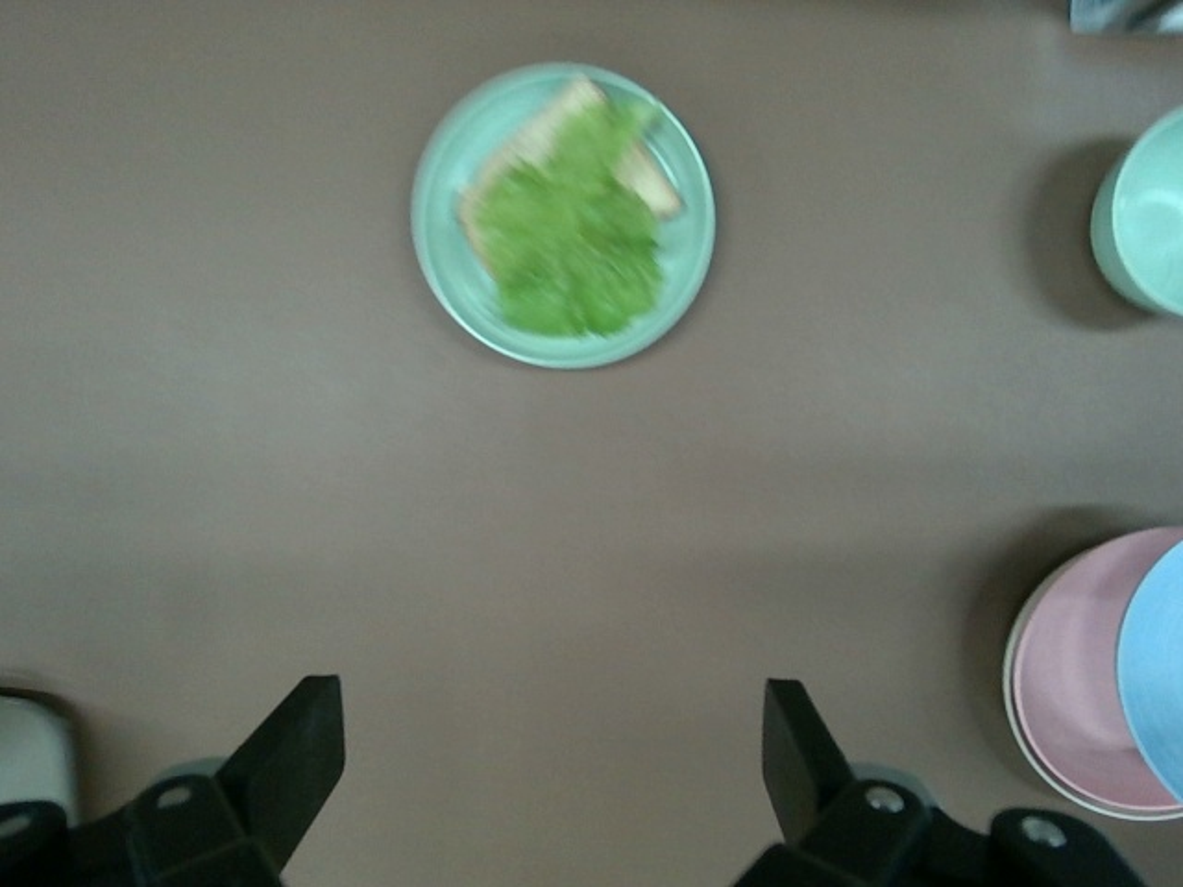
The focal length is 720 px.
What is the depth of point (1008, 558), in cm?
50.8
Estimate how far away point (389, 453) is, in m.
0.51
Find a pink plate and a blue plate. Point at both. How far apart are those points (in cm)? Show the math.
Pink plate: at (1065, 712), depth ≈ 48.6 cm
Blue plate: at (490, 115), depth ≈ 48.1 cm
Difference across the image ≈ 56.4 cm
Depth difference = 48.6 - 48.1 = 0.5 cm
Straight-line distance = √(difference across the image² + depth difference²) = √(56.4² + 0.5²) = 56.4 cm
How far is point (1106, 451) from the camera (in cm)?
50.4
